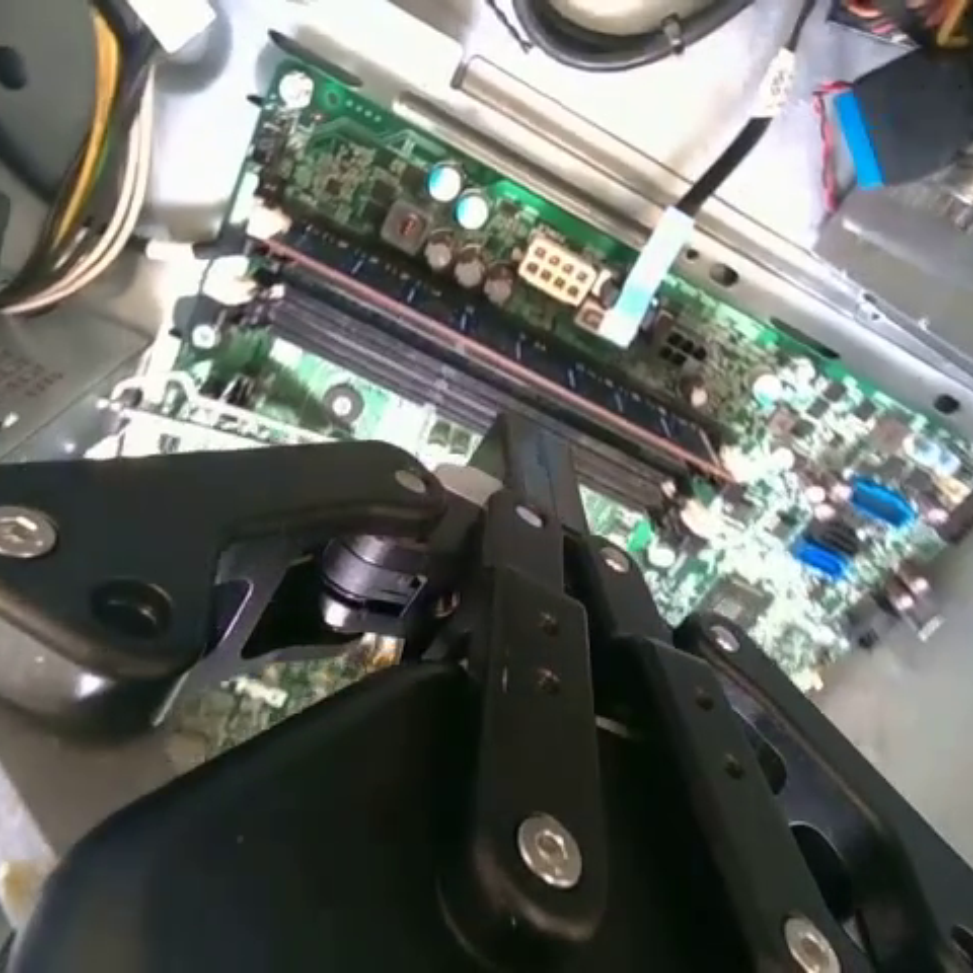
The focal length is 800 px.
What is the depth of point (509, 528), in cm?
11.5
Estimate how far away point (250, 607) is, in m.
0.094
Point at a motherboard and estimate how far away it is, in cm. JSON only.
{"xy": [408, 298], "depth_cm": 20.1}
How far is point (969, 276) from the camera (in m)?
0.156
